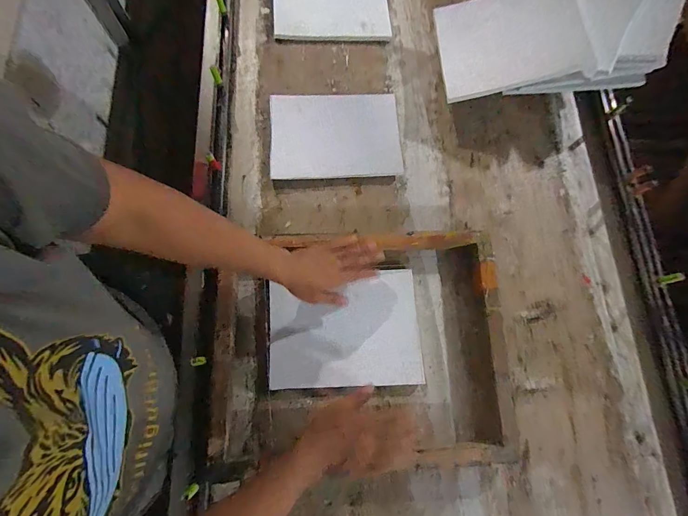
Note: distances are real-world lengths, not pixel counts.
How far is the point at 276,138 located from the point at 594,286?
0.701m

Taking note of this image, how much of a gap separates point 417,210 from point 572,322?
1.198 ft

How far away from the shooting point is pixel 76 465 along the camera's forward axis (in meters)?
0.279

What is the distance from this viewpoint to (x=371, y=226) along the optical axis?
0.715 meters

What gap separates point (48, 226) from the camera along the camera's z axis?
0.299 meters

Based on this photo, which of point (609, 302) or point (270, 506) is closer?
point (270, 506)

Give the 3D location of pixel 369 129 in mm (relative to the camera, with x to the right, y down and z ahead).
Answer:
(55, -272, 752)

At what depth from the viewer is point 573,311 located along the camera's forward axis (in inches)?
26.80

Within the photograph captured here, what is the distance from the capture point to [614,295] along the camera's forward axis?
0.691m

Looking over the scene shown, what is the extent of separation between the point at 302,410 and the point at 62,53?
87.1 centimetres

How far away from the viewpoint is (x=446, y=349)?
2.140ft

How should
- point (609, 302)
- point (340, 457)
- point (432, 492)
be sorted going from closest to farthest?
point (340, 457) → point (432, 492) → point (609, 302)

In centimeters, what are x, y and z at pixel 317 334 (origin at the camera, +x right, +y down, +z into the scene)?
(-4.8, 14.0, 64.8)

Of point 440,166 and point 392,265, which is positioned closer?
point 392,265

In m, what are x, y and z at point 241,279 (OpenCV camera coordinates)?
(-0.191, 0.041, 0.663)

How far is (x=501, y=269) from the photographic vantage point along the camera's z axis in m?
0.693

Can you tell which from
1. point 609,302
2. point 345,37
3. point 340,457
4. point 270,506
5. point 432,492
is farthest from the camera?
point 345,37

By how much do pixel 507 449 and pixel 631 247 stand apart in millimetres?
522

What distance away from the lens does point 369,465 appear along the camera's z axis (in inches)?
19.70

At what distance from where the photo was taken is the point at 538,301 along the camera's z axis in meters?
0.682

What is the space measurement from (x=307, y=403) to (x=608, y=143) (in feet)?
2.748

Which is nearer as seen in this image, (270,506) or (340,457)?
(270,506)

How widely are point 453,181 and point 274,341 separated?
0.486 meters
